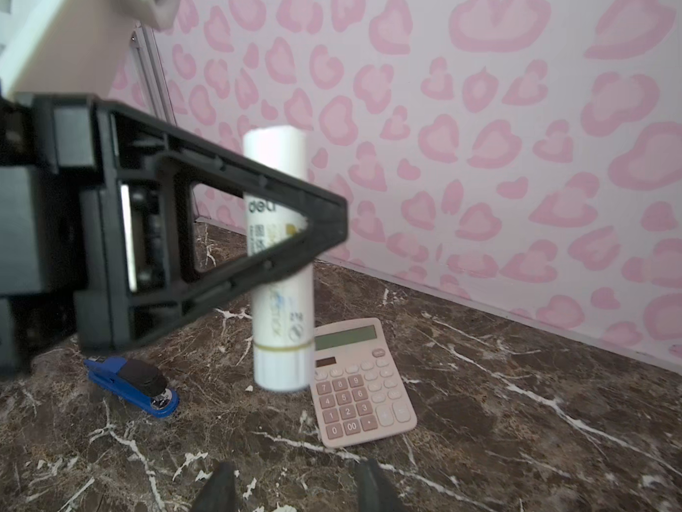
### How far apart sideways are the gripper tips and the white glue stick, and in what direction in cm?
Looks like 0.3 cm to the left.

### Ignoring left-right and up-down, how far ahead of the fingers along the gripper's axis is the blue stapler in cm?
25.3 cm or so.

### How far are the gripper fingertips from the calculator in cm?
Around 35.4 cm, I'd say.

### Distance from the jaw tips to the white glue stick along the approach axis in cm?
4.1 cm or so.

